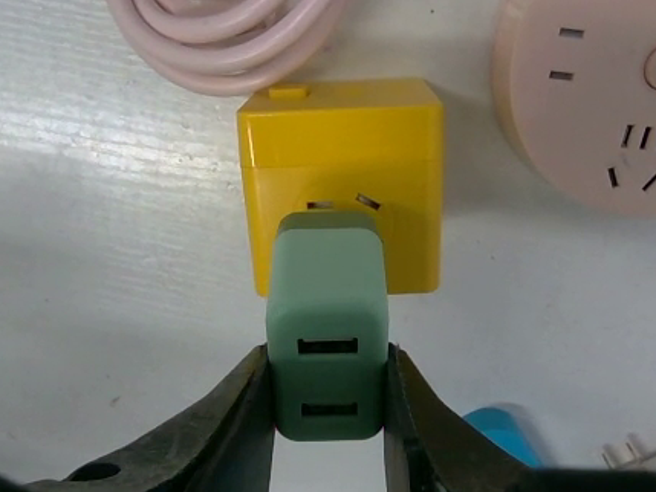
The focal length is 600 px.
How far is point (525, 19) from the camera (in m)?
0.181
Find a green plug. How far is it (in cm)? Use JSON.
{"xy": [328, 294], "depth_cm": 12.6}
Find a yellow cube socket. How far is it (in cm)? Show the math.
Position in the image: (331, 145)
Endpoints: (244, 189), (440, 185)
Size in the image = sqrt((440 - 244)^2 + (189 - 185)^2) = 196 px
Real size ≈ 5.7 cm
Depth = focal length * real size / size in the image = 600 * 5.7 / 196 = 17.4 cm
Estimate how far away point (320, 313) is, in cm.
12.4
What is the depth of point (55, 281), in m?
0.253
